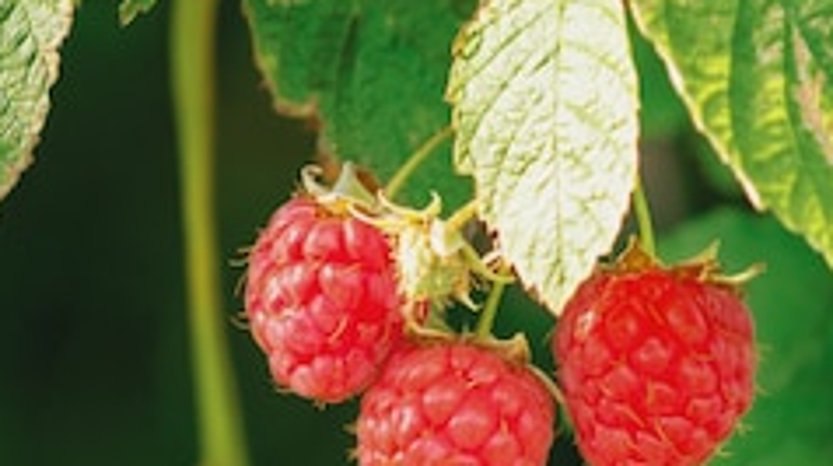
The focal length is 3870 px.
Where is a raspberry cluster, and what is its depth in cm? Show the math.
Location: (477, 383)
Edges: (246, 306), (743, 415)
Apparent size = √((743 - 246)² + (415 - 306)²) = 509 px
Physical size ≈ 4.4 cm
Distance = focal length · physical size / apparent size = 3870 · 4.4 / 509 = 33.5 cm
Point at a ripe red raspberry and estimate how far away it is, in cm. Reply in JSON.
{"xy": [652, 369], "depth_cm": 33.3}
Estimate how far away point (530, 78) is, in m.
0.304
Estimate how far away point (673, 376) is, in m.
0.333
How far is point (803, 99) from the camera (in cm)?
30.8
